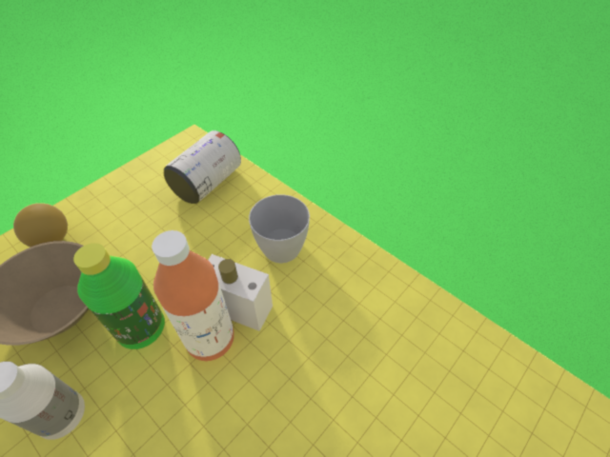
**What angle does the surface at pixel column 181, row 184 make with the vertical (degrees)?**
1

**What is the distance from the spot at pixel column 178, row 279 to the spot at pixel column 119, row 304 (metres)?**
0.100

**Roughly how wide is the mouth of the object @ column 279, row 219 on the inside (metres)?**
0.080

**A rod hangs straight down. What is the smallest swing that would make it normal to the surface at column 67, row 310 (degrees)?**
0

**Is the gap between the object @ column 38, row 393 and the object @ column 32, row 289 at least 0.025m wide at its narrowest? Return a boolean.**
true

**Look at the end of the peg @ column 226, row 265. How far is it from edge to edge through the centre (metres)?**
0.020

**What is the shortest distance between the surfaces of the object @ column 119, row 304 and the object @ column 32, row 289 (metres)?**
0.012

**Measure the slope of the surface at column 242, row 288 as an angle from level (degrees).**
1

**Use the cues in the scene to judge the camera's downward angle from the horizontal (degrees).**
51

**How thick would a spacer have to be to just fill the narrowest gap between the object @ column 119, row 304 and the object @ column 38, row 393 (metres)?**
0.067

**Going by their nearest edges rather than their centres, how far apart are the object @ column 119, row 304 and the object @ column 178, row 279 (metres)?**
0.031

